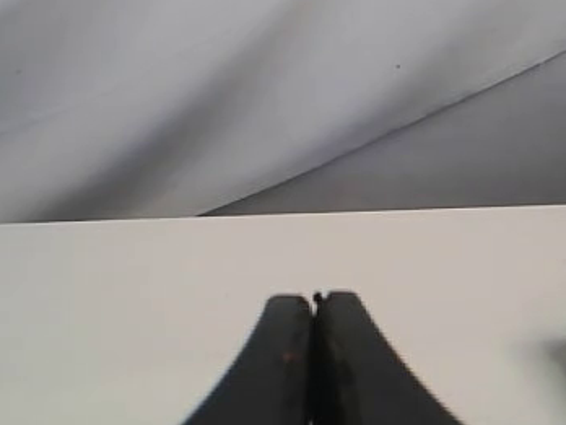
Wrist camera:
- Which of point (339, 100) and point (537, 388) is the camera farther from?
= point (339, 100)
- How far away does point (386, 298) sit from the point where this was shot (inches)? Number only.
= 22.7
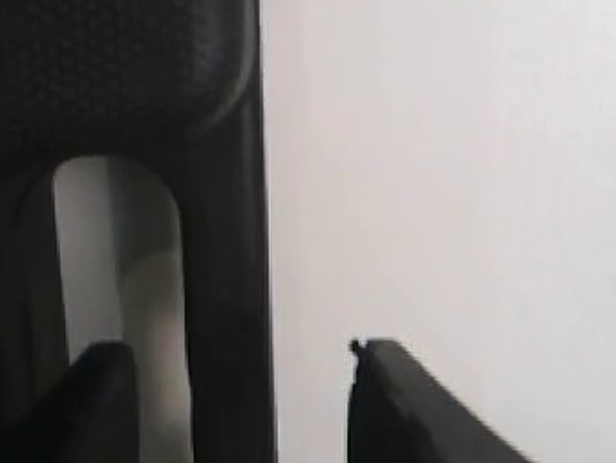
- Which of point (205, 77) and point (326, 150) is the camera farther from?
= point (326, 150)
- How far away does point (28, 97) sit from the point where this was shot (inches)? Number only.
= 4.4
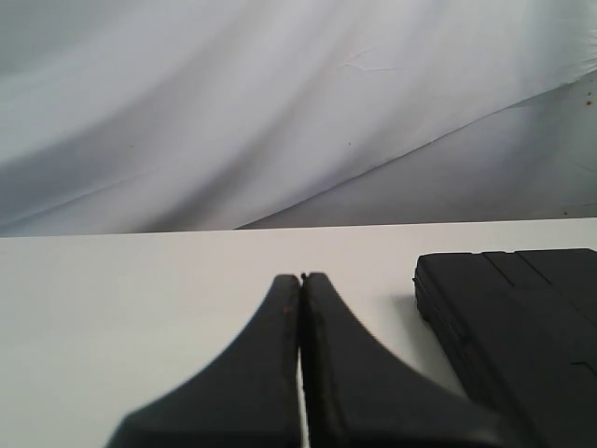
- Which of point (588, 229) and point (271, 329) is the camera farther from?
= point (588, 229)
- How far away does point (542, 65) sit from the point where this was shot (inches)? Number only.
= 35.5
